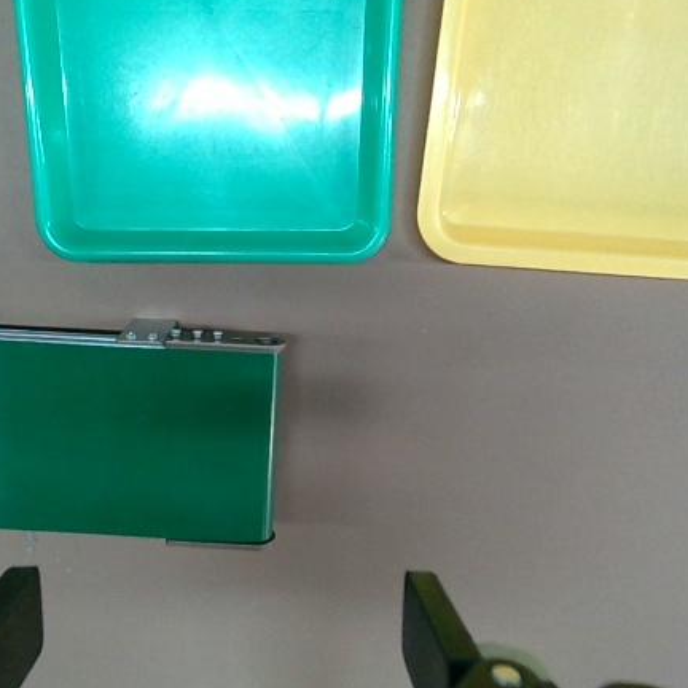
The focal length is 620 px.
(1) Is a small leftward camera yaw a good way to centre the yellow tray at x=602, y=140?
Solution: No
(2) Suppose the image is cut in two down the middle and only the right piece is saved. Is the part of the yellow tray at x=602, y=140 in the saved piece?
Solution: Yes
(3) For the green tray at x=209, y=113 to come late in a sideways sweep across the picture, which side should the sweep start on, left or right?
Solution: Right
